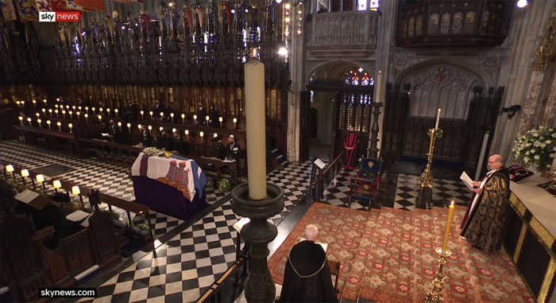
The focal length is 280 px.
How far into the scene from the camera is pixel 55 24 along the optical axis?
18922 mm

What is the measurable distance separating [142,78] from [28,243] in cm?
1208

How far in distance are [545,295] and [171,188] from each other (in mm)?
7193

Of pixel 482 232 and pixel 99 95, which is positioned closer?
pixel 482 232

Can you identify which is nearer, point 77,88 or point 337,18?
point 337,18

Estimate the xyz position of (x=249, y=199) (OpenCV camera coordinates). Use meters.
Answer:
(-0.14, 0.23, 1.39)

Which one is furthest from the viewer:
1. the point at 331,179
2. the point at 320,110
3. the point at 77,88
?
the point at 77,88

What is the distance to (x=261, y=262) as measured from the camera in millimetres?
1491

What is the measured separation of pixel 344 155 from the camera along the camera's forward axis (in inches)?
438

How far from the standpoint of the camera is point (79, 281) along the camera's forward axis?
4.97 m

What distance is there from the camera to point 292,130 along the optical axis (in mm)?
11719

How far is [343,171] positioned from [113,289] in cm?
812

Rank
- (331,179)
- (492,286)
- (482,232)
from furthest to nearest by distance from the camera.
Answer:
(331,179), (482,232), (492,286)

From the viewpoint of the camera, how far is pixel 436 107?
400 inches

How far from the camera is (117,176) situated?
10086mm

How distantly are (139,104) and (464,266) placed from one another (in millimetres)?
16265

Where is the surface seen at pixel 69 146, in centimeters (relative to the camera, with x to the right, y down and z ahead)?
(-954, -22, 1291)

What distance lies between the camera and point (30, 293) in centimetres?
435

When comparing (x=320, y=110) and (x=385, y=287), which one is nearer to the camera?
(x=385, y=287)

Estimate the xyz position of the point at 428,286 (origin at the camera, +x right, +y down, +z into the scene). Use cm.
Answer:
(221, 198, 415)

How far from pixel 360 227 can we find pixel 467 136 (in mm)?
6232

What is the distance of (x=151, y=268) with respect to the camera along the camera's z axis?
212 inches

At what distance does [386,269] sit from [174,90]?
13.0 meters
